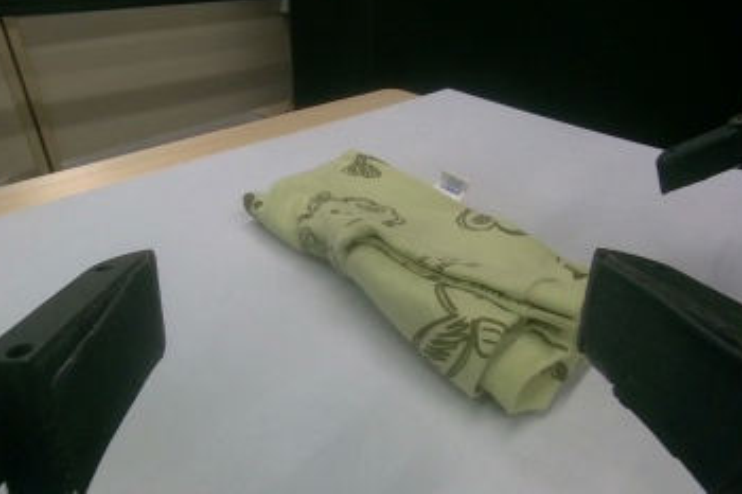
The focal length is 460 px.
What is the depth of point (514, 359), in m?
0.21
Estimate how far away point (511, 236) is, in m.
0.28
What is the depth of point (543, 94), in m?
0.99
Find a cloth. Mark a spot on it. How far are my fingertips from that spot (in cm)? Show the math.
Where the fingertips would meet: pixel (361, 269), depth ≈ 11.4 cm
Cloth: pixel (425, 268), depth ≈ 24.3 cm
Forward = object depth - fingertip depth = 24.3 - 11.4 = 12.9 cm
Right of the fingertips ≈ 4.4 cm
Down from the fingertips ≈ 0.8 cm
Distance = √(forward² + right² + down²) = √(12.9² + 4.4² + 0.8²) = 13.7 cm
